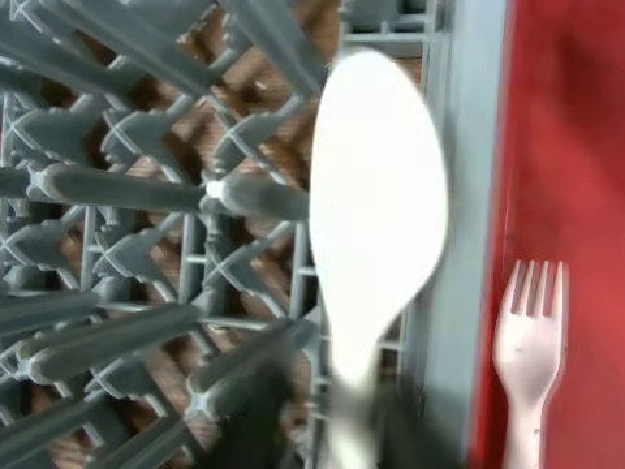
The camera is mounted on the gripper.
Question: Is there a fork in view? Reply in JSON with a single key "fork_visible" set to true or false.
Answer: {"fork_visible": true}

Question: Report the depth value at pixel (426, 312). Measure in millimeters. Roughly is fine.
Answer: 83

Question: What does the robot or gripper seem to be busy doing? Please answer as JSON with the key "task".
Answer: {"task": "apparently moving a white spoon to or from a gray dish rack"}

Question: the depth at the white plastic spoon @ (379, 223)? Measure in millimeters. Roughly is fine.
Answer: 84

Question: Pixel (530, 266) and pixel (168, 274): which is further from the camera?
Answer: pixel (168, 274)

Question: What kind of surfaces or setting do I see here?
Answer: A gray plastic dish rack with prongs sits over a brownish surface, next to a bright red surface.

